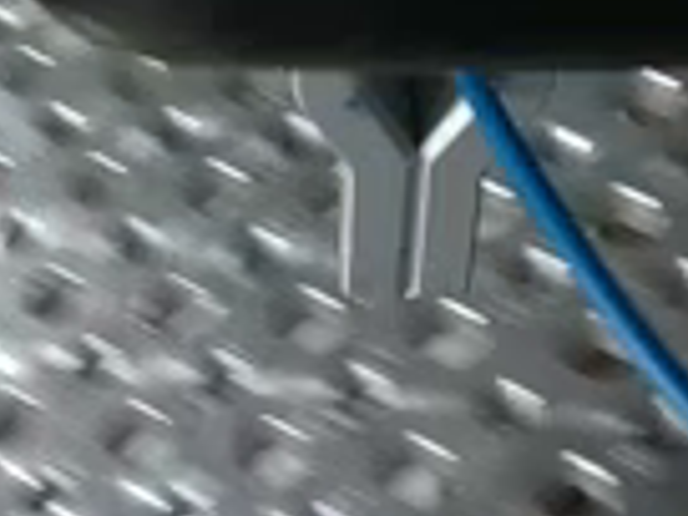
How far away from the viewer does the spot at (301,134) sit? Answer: Approx. 23.0 centimeters.
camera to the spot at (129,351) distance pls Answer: Approx. 21.9 centimeters.
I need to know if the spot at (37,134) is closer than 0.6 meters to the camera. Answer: Yes.
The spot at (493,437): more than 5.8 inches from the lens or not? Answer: Yes.
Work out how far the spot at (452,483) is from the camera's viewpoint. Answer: Approx. 19.8 centimeters.
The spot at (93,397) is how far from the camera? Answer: Approx. 21.6 centimeters.
